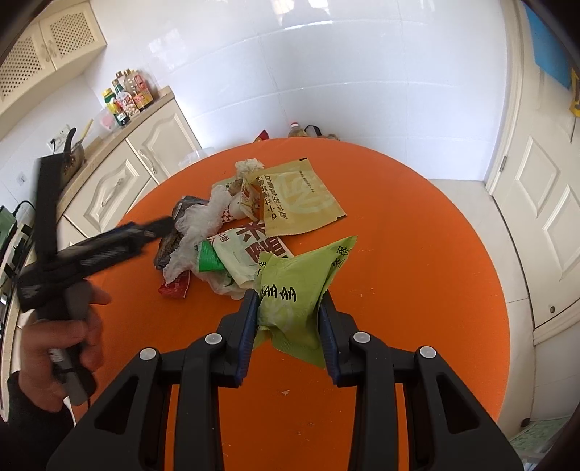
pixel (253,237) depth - 202 millimetres
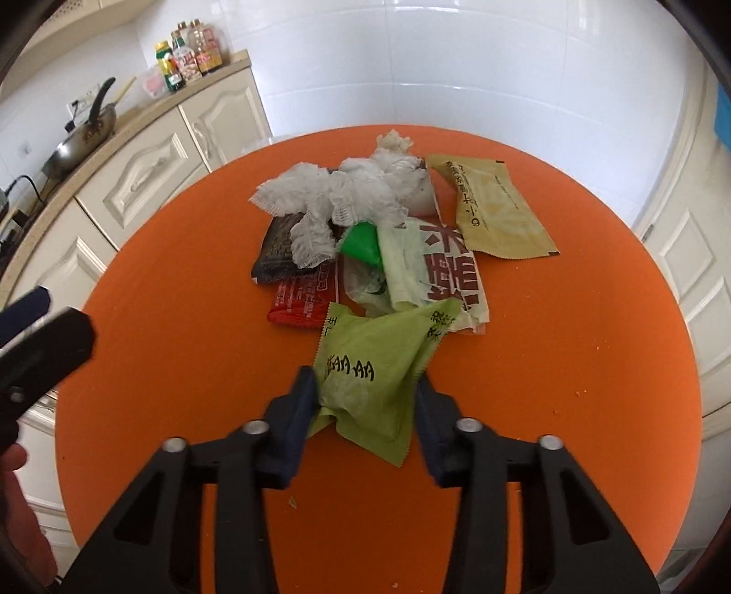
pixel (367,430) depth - 103 millimetres
